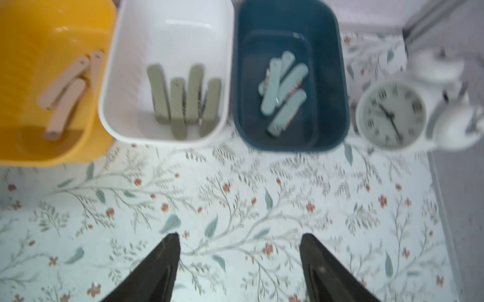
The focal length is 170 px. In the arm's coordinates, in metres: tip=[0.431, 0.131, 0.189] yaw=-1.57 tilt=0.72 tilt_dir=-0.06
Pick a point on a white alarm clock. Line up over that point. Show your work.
White alarm clock: at (391, 115)
Where the gripper would land: (233, 213)
Offset right in the image ≈ 0.229 m
Offset up in the image ≈ 0.136 m
Image right, in the arm's axes = (cos(yaw), sin(yaw)) = (cos(-1.57), sin(-1.57)) = (0.001, -1.000)
Image up, in the arm's axes = (-sin(yaw), cos(yaw)) = (1.000, 0.001)
Move = offset right · image right + offset up · image up = 0.229 · (0.001, -1.000) + 0.136 · (1.000, 0.001) = (0.136, -0.229) m
Target = tip + move = (0.431, 0.131) + (0.136, -0.229) = (0.567, -0.098) m
Distance to move = √(0.136² + (-0.229)²) = 0.266 m
Lined up before the move (within 0.02 m)? 0.266 ≥ 0.02, so no
